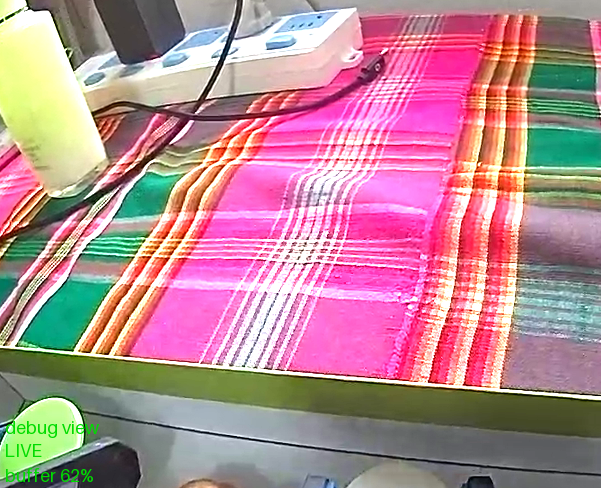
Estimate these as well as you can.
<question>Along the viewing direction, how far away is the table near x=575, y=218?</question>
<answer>approx. 183 mm</answer>
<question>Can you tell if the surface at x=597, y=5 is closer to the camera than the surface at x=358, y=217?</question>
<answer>no</answer>
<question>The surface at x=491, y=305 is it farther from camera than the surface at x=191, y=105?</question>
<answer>no</answer>
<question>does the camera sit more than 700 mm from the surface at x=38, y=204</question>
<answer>no</answer>
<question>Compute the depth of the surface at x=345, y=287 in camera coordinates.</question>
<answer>approx. 187 mm</answer>
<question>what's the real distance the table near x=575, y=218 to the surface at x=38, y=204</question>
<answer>approx. 297 mm</answer>
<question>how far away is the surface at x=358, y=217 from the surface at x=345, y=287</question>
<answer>approx. 34 mm</answer>
